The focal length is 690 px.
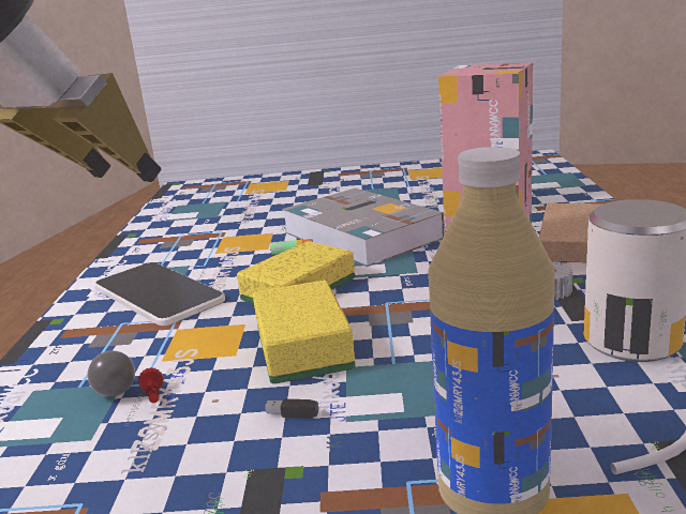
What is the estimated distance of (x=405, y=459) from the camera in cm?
44.8

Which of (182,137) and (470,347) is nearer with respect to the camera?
(470,347)

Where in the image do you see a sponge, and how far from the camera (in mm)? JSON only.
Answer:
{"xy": [302, 332], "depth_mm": 548}

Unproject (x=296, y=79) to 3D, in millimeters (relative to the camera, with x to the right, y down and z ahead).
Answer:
(-77, -292, 1139)

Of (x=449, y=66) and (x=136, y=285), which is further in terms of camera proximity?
(x=449, y=66)

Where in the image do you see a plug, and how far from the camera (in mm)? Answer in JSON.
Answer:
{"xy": [293, 408], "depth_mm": 498}

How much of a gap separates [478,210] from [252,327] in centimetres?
35.3

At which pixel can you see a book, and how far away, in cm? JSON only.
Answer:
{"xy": [366, 224], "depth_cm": 79.5}

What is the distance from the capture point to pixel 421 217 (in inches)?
31.42

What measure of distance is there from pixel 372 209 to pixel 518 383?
0.508m

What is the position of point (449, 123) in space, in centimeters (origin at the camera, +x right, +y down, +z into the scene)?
(10.0, -12.4, 64.6)

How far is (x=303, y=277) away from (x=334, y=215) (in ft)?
0.583

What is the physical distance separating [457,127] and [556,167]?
0.479 m

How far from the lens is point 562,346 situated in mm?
564

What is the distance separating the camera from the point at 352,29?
111.0 centimetres

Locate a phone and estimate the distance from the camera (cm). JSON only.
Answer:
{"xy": [160, 293], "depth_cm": 72.0}

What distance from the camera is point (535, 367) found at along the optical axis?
35.6 cm

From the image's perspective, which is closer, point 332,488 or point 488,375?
point 488,375

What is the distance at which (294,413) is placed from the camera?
0.499 metres

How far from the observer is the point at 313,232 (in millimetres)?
837

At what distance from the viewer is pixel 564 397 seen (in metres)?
0.497
